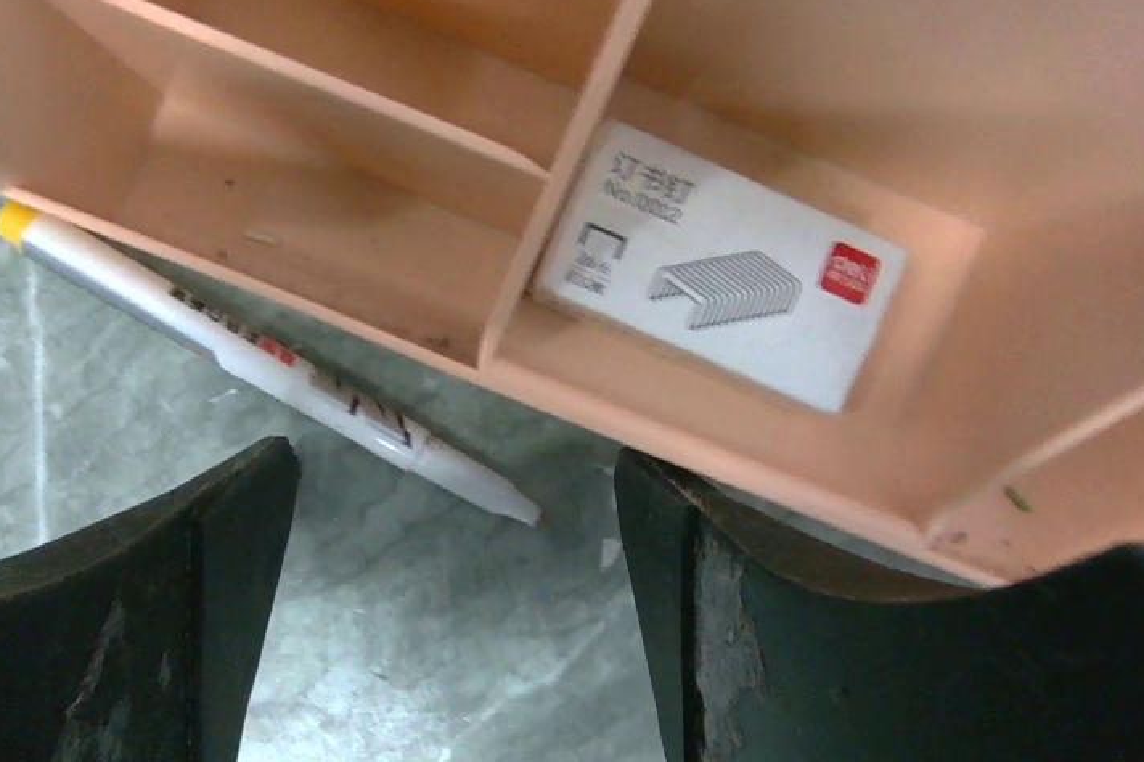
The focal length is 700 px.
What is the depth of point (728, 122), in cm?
12.8
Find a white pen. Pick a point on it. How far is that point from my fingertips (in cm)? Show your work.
Where the fingertips would meet: at (454, 461), depth ≈ 14.9 cm
White pen: at (45, 238), depth ≈ 14.2 cm
Forward = object depth - fingertip depth = 14.2 - 14.9 = -0.7 cm
Right of the fingertips ≈ -8.4 cm
Down from the fingertips ≈ -4.6 cm
Total distance = √(forward² + right² + down²) = √((-0.7)² + (-8.4)² + (-4.6)²) = 9.6 cm
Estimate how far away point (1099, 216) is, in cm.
9.8
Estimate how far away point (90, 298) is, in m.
0.15
